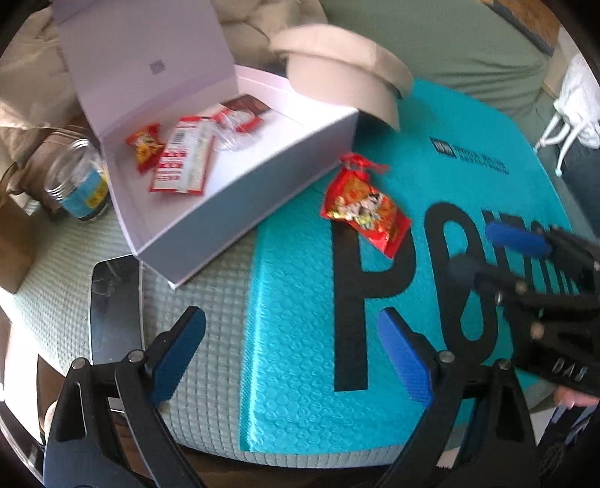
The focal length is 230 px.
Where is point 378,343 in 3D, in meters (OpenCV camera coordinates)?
(0.064, 0.075, 0.150)

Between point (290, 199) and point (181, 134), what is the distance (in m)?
0.159

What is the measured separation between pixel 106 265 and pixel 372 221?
0.811ft

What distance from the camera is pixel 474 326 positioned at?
0.152 meters

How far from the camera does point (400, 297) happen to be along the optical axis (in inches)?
6.60

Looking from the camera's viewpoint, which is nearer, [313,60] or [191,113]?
[313,60]

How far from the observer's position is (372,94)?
190mm

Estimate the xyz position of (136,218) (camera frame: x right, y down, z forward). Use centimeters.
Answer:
(-14.6, -2.1, 18.0)

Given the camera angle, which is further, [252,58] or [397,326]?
[252,58]

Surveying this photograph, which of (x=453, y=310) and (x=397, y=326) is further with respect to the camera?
(x=453, y=310)

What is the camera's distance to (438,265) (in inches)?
7.12

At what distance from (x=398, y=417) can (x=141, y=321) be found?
21.3 cm

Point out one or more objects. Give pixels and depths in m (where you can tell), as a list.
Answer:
- phone (116,312): 0.151 m
- open white box (240,195): 0.157 m
- teal bubble mailer (300,338): 0.152 m
- beige cap (341,75): 0.188 m
- glass jar (77,180)

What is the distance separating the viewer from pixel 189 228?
139 millimetres

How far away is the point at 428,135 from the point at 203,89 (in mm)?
334

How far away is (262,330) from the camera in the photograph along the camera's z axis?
0.155 metres

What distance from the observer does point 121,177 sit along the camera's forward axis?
0.209 meters

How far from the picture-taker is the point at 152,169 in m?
0.229
